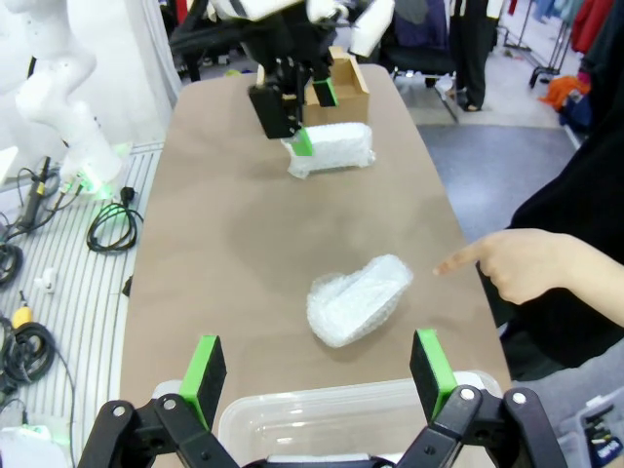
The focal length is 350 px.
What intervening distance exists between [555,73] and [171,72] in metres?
3.278

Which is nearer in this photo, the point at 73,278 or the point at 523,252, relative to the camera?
the point at 523,252

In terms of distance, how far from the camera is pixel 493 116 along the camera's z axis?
233.5 cm

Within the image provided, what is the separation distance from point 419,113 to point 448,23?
0.705m

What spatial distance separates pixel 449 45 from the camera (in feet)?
6.794

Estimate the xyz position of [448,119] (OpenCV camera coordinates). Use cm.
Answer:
(95.0, -85.9, 227.7)

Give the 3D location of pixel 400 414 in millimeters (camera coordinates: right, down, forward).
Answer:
(121, 238, 441)

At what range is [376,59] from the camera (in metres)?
2.132

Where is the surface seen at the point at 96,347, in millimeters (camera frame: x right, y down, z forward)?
(-458, 223, 634)

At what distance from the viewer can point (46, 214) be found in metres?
0.851

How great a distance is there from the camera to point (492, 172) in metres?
2.002

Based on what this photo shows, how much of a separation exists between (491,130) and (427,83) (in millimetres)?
636

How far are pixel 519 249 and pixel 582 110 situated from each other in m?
2.765

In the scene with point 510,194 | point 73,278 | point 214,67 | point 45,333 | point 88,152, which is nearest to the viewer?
point 45,333

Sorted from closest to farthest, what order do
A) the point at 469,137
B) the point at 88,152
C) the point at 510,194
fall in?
1. the point at 88,152
2. the point at 510,194
3. the point at 469,137

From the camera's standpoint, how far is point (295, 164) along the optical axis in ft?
2.206

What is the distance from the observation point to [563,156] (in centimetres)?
211.4

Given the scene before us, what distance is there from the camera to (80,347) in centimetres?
63.3

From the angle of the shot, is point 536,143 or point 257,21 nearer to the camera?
point 257,21

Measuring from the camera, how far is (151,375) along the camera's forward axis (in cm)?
47.7

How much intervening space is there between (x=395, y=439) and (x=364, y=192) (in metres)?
0.436

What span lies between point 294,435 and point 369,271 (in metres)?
0.247

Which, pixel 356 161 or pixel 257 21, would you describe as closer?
pixel 257 21
